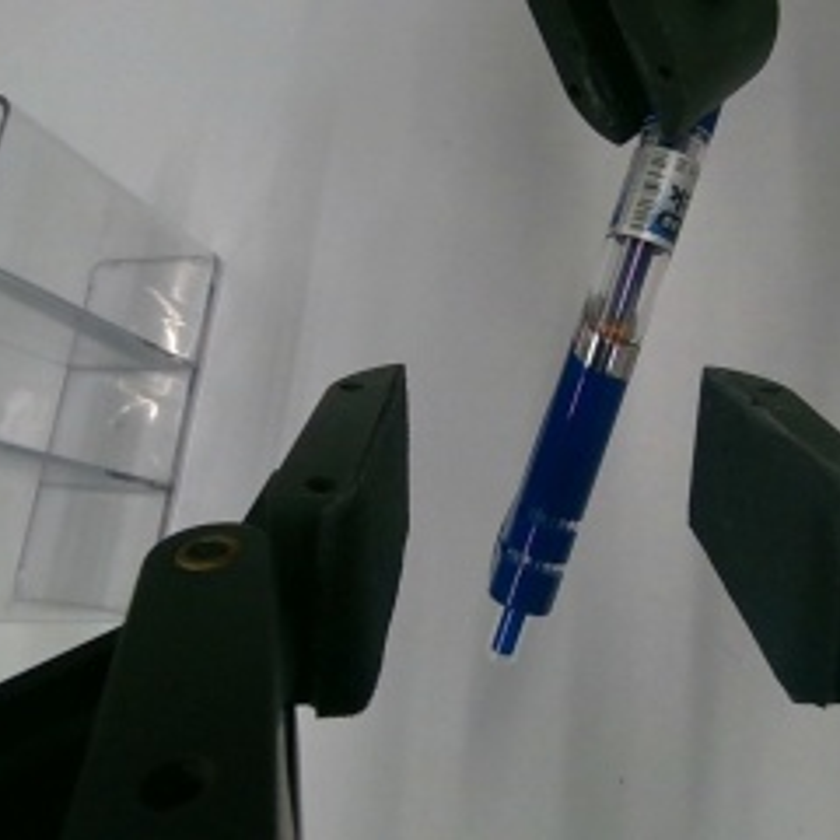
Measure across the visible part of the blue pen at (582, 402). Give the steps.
Physical span ≈ 9.5 cm
Opposite edges: (496, 654), (673, 141)
Apparent span = √((673 - 496)² + (654 - 141)²) = 543 px
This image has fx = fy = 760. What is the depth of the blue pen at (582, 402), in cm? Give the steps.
Depth = focal length × physical span / apparent span = 760 × 9.5 / 543 = 13.3 cm
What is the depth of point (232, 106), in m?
0.282
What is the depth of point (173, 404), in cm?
24.6
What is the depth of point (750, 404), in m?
0.095
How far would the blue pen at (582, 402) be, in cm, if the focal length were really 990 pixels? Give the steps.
Depth = focal length × physical span / apparent span = 990 × 9.5 / 543 = 17.3 cm
